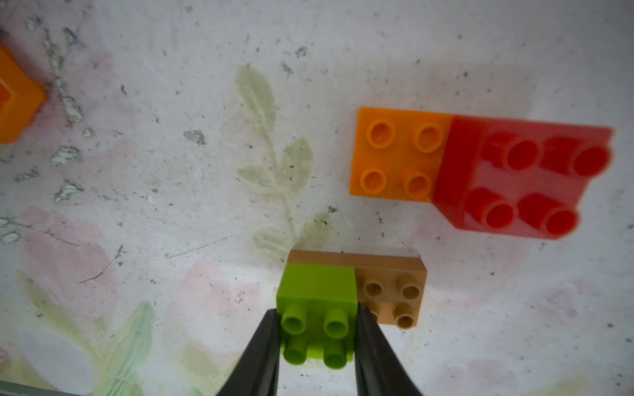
A list of the two items meant to run from right to left was accidentally written left to right. Which item heads that mistaken list, the red square brick at pixel (522, 178) or the orange long brick at pixel (397, 154)? Answer: the orange long brick
In top-left-origin pixel coordinates, would checking whether the y of the red square brick at pixel (522, 178) is below the y of the brown long brick at pixel (390, 288) numerically return true? Answer: yes
To keep clear of the red square brick at pixel (522, 178), should the operator jog the gripper to the left or right, as seen in the camera image? Answer: left
